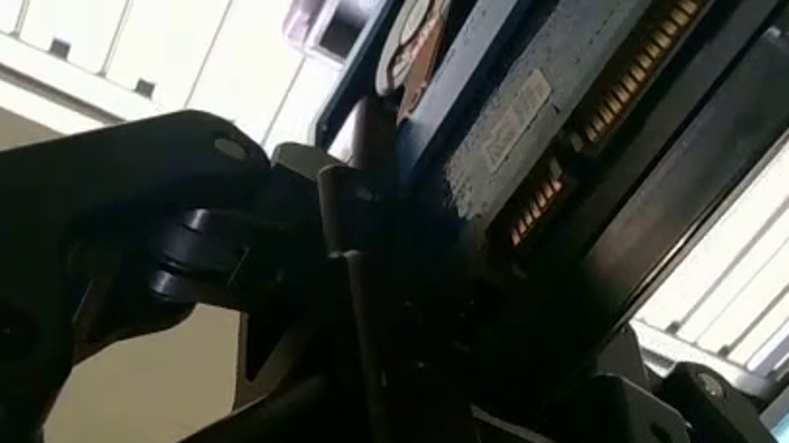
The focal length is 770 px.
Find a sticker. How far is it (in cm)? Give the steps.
Location: (534, 91)
Edge pixels: (486, 162), (545, 77)
Apparent span = sqrt((545 - 486)**2 + (162 - 77)**2) = 103 px
Actual span ~ 1.6 cm
Depth = focal length * actual span / apparent span = 770 * 1.6 / 103 = 12.0 cm
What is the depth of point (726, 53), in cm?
9.0
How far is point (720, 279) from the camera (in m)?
0.42
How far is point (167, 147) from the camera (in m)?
0.10
